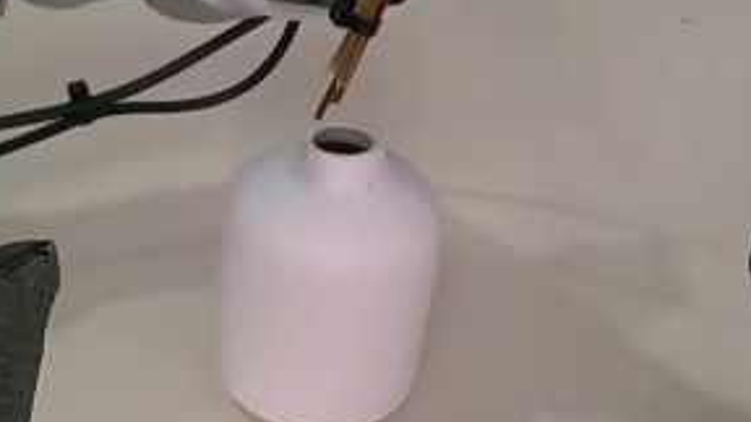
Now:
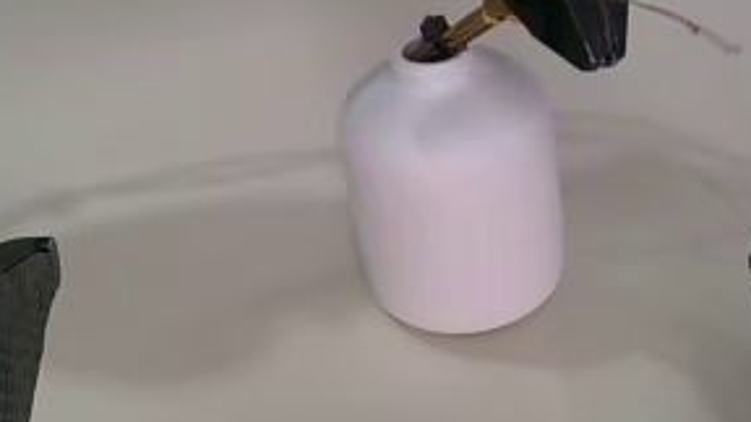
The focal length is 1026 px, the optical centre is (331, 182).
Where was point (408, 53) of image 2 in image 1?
moved
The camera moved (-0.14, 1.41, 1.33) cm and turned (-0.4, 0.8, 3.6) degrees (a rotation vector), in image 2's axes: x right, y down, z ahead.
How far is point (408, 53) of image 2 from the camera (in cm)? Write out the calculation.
Match in image 1: it moved, so can't triangulate
Depth by eye ≈ 33.4 cm
